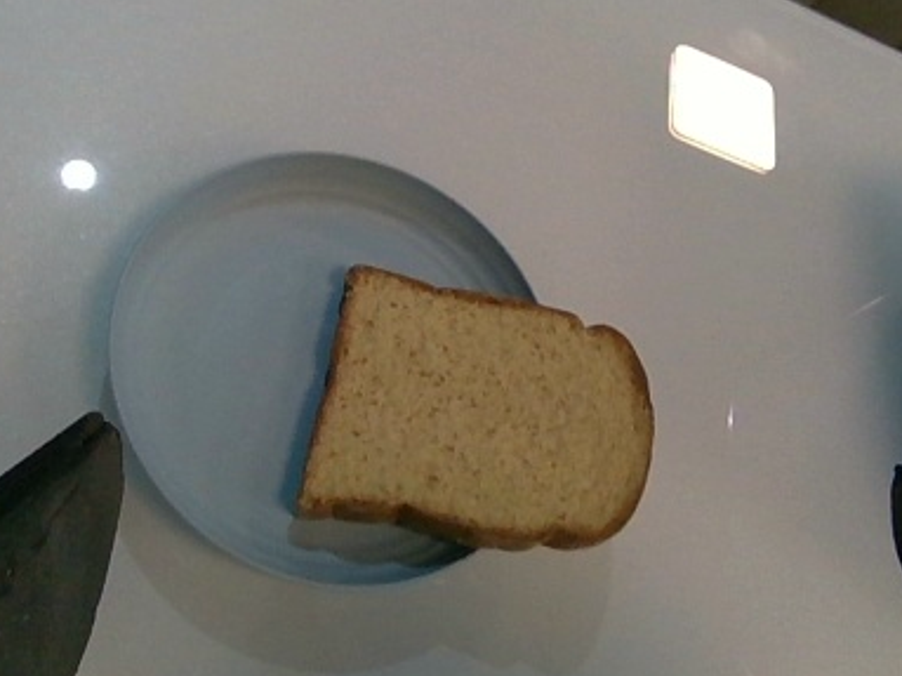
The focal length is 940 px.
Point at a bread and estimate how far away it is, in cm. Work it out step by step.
Location: (483, 420)
Edges: (326, 389), (648, 460)
Apparent span = √((648 - 326)² + (460 - 389)²) = 330 px
Actual span ≈ 13.7 cm
Distance from the camera = focal length × actual span / apparent span = 940 × 13.7 / 330 = 39.0 cm
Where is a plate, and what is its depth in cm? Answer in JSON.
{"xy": [227, 297], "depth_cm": 40.9}
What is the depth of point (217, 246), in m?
0.419
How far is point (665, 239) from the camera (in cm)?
54.3
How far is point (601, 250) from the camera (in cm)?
51.8
